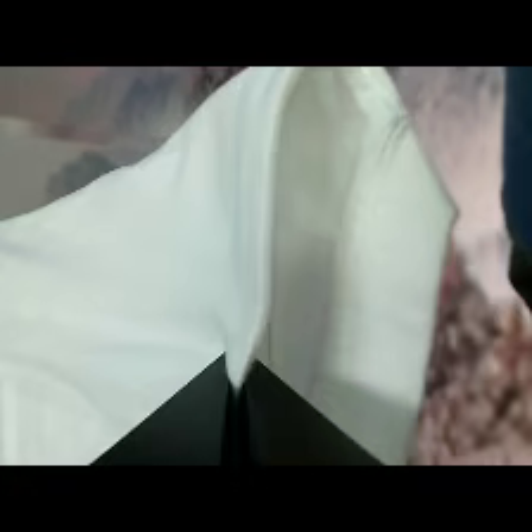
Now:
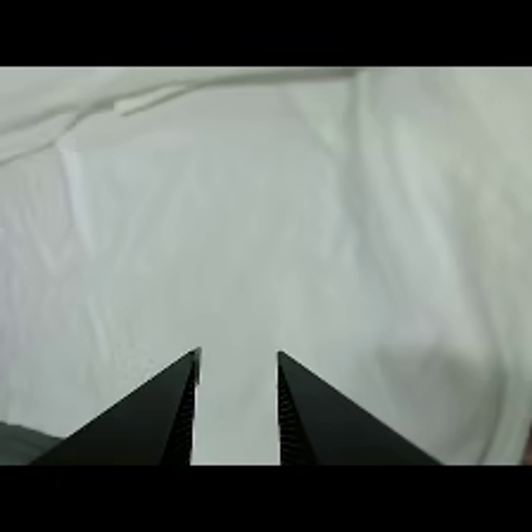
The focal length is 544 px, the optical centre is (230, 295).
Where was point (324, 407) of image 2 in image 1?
on the gripper
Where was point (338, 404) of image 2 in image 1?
on the gripper
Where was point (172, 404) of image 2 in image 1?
on the gripper
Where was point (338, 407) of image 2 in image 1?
on the gripper
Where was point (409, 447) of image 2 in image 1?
on the gripper
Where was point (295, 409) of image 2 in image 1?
on the gripper
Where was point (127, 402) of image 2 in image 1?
on the gripper
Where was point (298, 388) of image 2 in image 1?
on the gripper
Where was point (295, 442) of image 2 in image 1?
on the gripper
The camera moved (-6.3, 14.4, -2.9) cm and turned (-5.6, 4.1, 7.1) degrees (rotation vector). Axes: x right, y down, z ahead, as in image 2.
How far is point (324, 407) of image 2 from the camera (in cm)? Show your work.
Same point in image 1: it moves with the camera, so can't triangulate
Estimated depth: about 12.7 cm
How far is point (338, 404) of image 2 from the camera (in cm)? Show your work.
Same point in image 1: it moves with the camera, so can't triangulate
Estimated depth: about 12.8 cm
